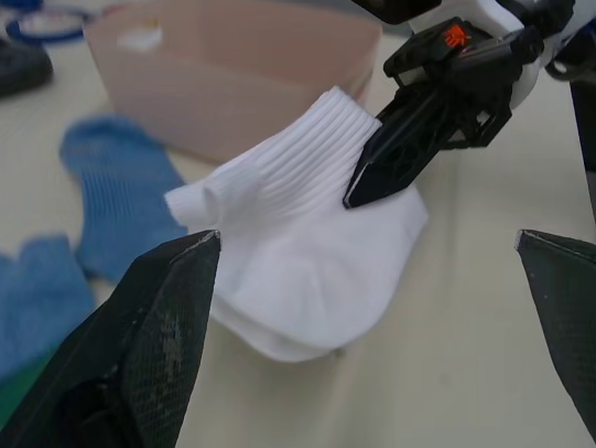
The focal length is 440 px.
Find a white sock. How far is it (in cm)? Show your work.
Location: (310, 268)
Opposite edges: (251, 149), (366, 331)
Apparent span = sqrt((366 - 251)^2 + (331 - 149)^2) = 215 px
True span ≈ 8.6 cm
Distance = focal length * true span / apparent span = 440 * 8.6 / 215 = 17.6 cm
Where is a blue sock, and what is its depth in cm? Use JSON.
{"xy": [123, 170], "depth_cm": 34.5}
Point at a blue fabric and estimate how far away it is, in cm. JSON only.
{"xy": [33, 297], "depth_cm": 24.9}
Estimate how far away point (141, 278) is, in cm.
7.0
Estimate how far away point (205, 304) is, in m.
0.089
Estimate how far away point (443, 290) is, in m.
0.298
